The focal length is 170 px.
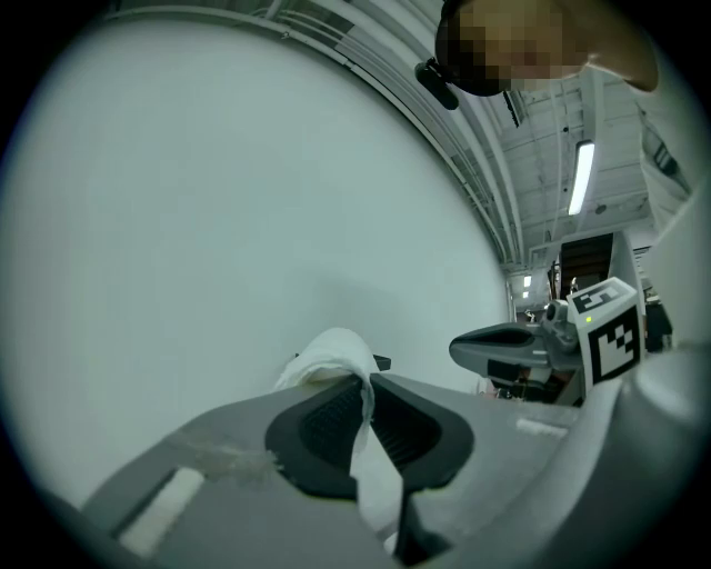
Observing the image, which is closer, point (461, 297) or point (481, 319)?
point (461, 297)

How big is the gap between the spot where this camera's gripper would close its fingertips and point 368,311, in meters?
0.308

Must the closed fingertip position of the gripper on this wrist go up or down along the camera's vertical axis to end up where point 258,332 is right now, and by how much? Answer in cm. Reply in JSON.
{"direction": "down", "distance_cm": 2.8}

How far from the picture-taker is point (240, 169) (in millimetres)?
266

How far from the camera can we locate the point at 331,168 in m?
0.419

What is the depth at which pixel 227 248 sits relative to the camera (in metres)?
0.244

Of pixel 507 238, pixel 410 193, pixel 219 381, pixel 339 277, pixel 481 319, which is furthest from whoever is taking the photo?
pixel 507 238

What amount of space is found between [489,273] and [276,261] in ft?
7.161

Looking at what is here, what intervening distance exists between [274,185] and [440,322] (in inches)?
29.09

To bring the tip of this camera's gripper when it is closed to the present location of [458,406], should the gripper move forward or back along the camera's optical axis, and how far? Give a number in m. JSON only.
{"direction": "back", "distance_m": 0.055}

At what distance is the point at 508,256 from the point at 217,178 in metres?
3.946

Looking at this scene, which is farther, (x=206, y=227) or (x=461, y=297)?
(x=461, y=297)

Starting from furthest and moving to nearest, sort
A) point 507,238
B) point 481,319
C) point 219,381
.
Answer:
point 507,238
point 481,319
point 219,381

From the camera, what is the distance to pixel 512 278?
3.225 m

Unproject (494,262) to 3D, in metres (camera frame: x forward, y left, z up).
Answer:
(2.218, -2.172, 0.349)

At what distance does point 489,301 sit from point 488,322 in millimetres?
250

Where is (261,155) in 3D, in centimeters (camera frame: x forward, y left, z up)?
(29.7, 21.8, 29.7)

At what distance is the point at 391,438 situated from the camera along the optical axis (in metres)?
0.076

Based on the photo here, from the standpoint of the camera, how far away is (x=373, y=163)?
0.553 metres

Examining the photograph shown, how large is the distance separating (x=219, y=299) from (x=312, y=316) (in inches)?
6.70

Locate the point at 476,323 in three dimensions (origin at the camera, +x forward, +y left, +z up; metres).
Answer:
(1.032, -0.839, -0.277)

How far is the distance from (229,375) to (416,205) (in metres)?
0.845

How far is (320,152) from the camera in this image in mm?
403

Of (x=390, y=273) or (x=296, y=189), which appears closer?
(x=296, y=189)

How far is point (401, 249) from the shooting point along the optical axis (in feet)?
1.819

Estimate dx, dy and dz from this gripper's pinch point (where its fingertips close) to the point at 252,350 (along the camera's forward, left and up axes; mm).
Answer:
(136, 184, -57)

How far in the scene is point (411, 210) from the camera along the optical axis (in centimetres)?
65.7
